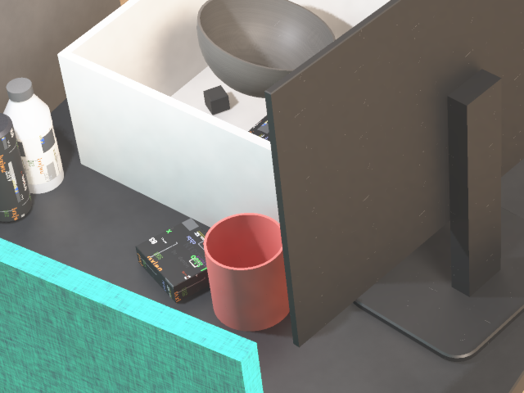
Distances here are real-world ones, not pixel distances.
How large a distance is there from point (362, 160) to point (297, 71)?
6.59 inches

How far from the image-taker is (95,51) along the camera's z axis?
2019 millimetres

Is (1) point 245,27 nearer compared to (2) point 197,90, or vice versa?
(1) point 245,27

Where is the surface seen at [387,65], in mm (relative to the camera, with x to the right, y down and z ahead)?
(118, -122, 1588)

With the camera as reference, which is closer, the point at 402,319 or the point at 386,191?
the point at 386,191

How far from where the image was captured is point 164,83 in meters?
2.154

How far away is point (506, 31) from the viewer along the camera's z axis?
1.722m

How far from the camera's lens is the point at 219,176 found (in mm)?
1914

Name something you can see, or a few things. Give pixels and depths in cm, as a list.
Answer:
- box [177,259]: 191.4 cm
- bowl [258,41]: 204.7 cm

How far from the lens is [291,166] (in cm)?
154.2

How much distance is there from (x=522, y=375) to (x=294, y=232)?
1.124 ft

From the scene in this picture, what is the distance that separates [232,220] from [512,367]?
34.3 centimetres

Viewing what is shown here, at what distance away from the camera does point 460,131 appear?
170.4cm

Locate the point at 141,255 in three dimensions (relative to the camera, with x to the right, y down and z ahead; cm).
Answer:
(-13.8, 6.7, 193.4)

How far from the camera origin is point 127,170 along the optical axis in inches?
80.15

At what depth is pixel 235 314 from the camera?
1.847 meters

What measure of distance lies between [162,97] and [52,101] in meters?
0.639

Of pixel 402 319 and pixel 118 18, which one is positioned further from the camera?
pixel 118 18
